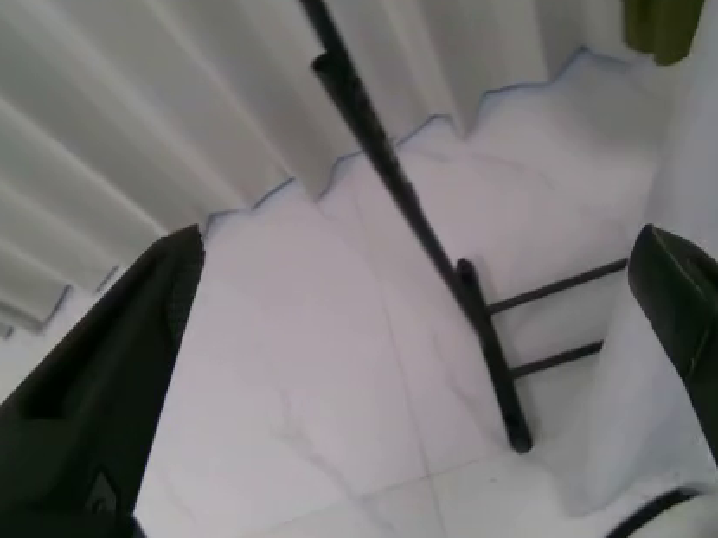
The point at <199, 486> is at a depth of 118.4 centimetres.
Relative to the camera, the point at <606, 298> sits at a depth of 104.6 centimetres.
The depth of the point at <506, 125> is 134.1 centimetres.
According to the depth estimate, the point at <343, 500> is 105.3 centimetres from the camera.
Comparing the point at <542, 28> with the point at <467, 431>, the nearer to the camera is the point at <467, 431>.
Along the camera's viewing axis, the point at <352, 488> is 106.0 centimetres out.
